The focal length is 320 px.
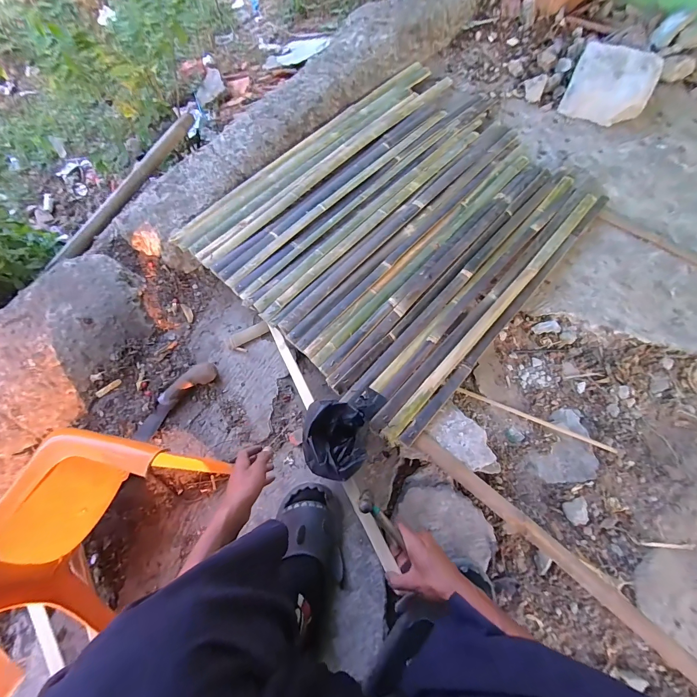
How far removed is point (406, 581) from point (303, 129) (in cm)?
121.5

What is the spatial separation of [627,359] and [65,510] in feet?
4.070

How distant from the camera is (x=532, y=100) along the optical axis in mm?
1110

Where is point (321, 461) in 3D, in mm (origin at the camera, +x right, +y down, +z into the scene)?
(-50, 212, 603)

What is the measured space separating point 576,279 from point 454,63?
3.075ft

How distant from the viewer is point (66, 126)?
74.52 inches

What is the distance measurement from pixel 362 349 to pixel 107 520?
70.7 cm

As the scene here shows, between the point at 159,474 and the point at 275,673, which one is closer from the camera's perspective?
the point at 275,673

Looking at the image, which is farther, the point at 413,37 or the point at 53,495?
the point at 413,37

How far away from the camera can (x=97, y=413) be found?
2.700 ft

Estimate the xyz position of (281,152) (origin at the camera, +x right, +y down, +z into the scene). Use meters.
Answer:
(-0.210, -0.616, 1.019)

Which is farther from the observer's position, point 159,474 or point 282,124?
point 282,124

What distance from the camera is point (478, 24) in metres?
1.217

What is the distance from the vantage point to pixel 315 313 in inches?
31.34

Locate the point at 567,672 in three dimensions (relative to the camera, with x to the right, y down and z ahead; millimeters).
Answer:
(224, 332, 332)

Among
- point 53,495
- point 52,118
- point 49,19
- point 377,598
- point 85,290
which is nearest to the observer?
point 53,495

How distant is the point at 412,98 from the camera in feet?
3.533

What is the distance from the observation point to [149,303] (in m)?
0.894

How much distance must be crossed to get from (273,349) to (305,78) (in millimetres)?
921

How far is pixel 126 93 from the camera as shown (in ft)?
4.190

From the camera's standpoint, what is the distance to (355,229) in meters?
0.877

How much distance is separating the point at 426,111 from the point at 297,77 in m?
0.447

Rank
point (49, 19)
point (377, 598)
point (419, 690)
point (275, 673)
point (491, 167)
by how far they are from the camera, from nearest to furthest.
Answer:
1. point (275, 673)
2. point (419, 690)
3. point (377, 598)
4. point (491, 167)
5. point (49, 19)
